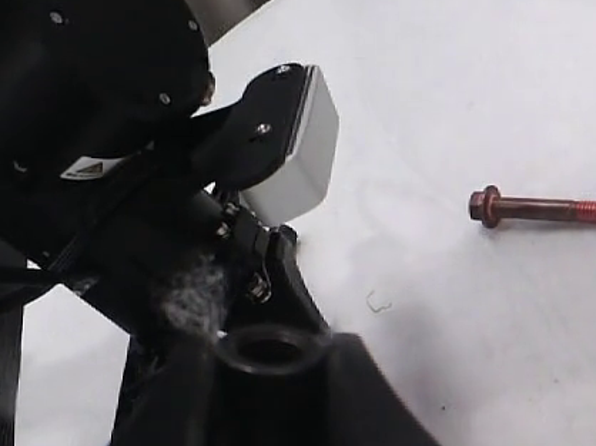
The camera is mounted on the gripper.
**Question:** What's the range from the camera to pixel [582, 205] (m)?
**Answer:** 0.307 m

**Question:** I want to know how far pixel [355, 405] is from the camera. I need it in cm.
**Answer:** 9.4 cm

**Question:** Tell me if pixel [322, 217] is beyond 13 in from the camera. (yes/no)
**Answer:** yes

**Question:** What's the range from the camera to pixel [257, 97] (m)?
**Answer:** 0.222 m

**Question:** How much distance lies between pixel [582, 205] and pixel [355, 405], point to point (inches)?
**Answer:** 9.6 in

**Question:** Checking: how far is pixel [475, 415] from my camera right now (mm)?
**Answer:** 286 mm

